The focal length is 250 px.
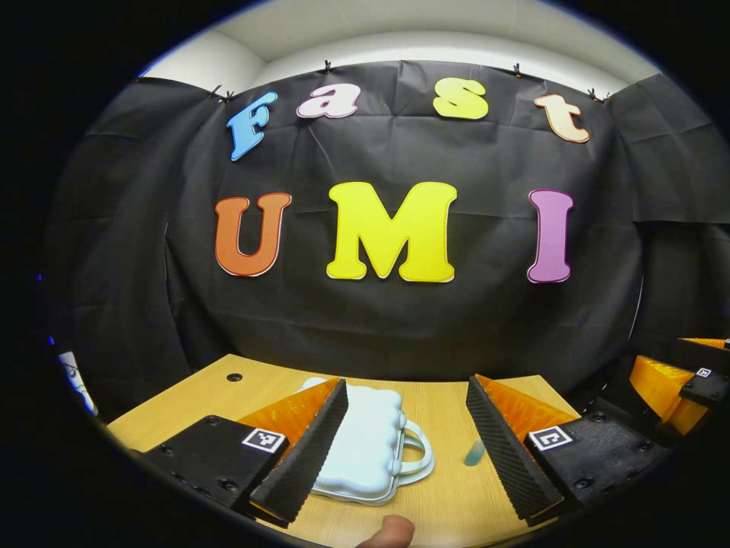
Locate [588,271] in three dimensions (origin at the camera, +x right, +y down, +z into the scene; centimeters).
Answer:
(63.9, -1.2, 47.8)

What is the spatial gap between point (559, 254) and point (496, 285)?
0.220 metres

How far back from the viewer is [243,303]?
2.246ft

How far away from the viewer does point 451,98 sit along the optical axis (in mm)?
539

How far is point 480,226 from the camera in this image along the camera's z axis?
0.550 metres

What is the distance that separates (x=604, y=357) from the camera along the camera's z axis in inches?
17.58

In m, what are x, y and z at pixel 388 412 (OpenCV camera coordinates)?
(0.026, 0.246, 0.319)

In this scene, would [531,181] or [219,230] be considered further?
[219,230]

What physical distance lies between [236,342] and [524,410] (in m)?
0.844

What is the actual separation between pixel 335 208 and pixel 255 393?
59.8 centimetres

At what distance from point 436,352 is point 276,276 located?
19.75 inches

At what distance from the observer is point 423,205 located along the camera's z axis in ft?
1.879

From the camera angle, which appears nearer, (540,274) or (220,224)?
(540,274)

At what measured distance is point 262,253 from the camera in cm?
66.4

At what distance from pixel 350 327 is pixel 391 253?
244 millimetres

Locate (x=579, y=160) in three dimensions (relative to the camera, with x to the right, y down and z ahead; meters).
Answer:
(0.640, -0.422, 0.442)

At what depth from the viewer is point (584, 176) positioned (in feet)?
1.476

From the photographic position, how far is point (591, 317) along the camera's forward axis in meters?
0.469

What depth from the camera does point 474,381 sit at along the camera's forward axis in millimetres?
122

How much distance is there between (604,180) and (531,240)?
41.1cm

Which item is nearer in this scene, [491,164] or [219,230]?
[491,164]
